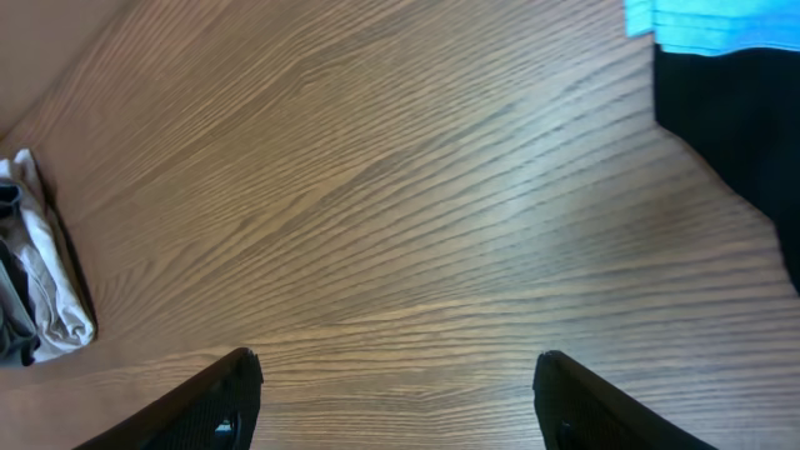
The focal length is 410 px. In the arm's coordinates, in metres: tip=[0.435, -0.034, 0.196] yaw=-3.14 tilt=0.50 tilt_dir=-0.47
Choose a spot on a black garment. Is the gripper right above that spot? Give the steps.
Black garment: pixel (726, 95)
Where the gripper would land: (529, 219)
Error right in the image ≈ 0.093 m
Error up in the image ≈ 0.076 m
Image right, in the arm's axes = (cos(yaw), sin(yaw)) = (cos(-3.14), sin(-3.14)) = (-1.000, -0.002)
Image up, in the arm's axes = (-sin(yaw), cos(yaw)) = (0.002, -1.000)
Move = error right * image right + error up * image up = 0.093 * (-1.000, -0.002) + 0.076 * (0.002, -1.000) = (-0.093, -0.076) m
New position = tip + move = (0.435, -0.034) + (-0.093, -0.076) = (0.342, -0.110) m
Length of the move = sqrt((-0.093)^2 + (-0.076)^2) = 0.120 m
Lined up (within 0.02 m)? 0.120 >= 0.02, so no
